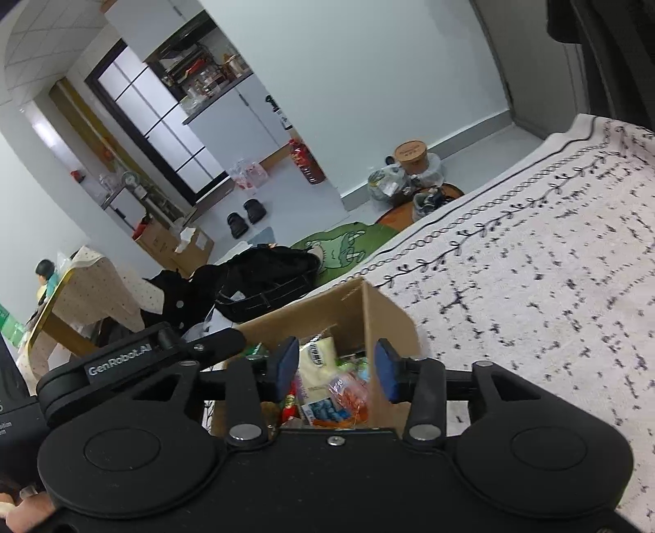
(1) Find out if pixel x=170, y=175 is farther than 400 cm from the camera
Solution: nope
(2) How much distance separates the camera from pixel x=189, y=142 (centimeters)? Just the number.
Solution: 251.1
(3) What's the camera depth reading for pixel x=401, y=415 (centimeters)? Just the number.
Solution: 16.9
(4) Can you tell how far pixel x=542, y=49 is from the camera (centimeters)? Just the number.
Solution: 64.6
